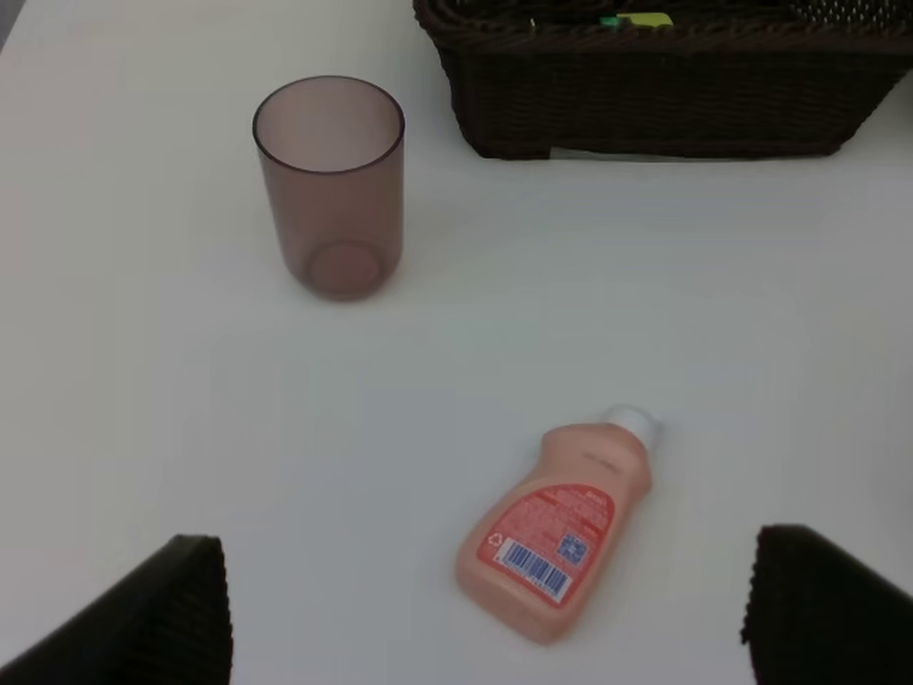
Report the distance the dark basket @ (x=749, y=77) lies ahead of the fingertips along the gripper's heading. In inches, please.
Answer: About 15.3 inches.
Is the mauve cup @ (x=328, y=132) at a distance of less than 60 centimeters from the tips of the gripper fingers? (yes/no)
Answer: yes
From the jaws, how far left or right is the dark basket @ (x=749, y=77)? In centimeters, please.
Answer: My estimate is 15.4 centimeters right.
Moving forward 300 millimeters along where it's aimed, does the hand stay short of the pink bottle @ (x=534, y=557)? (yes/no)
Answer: no
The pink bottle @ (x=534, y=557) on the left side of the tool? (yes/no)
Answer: no
